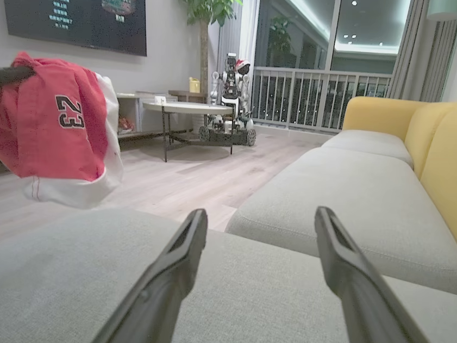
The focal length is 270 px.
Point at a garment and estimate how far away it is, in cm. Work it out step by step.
Pixel: (42, 120)
Endpoints: (8, 168), (111, 85)
Size in pixels = √((111 - 8)² + (168 - 85)²) = 132 px
Physical size ≈ 15.5 cm
Distance = focal length · physical size / size in pixels = 270 · 15.5 / 132 = 31.7 cm
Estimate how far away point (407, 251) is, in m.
0.563
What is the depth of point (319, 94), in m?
3.958
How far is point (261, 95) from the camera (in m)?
4.340
